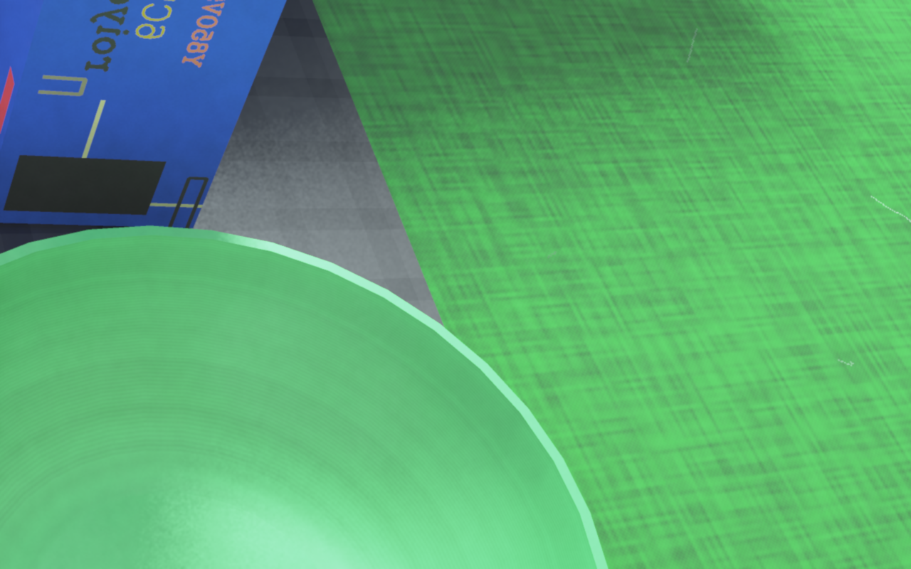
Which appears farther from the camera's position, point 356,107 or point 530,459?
point 356,107

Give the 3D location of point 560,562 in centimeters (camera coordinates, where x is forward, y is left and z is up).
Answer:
(45.1, -2.6, -6.8)

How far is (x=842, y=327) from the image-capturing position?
0.61 m

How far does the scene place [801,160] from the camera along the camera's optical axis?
2.161 feet

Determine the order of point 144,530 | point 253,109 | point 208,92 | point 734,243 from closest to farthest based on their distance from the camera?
point 144,530 < point 208,92 < point 253,109 < point 734,243

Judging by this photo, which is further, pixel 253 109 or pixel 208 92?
pixel 253 109

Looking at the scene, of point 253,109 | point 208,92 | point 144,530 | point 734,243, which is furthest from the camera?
point 734,243

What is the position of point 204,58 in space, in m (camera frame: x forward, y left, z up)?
(0.473, 0.064, 0.058)

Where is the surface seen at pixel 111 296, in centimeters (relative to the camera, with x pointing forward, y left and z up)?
(45.9, 8.5, -0.3)

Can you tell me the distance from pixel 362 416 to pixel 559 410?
3.10 inches

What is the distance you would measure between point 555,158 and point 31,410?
0.728 feet

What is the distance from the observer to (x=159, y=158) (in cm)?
49.8

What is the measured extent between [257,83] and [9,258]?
156 mm

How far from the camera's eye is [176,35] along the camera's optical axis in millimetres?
464

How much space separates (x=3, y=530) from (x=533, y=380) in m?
0.17

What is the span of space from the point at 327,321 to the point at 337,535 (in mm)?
55

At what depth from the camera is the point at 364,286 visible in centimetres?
47.5

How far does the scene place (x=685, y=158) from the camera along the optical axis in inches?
24.98

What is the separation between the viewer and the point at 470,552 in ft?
1.52

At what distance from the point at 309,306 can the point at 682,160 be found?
20.0 centimetres

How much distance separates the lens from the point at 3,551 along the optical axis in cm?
43.2

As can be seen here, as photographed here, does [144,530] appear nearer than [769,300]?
Yes

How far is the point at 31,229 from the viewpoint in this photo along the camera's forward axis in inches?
19.85
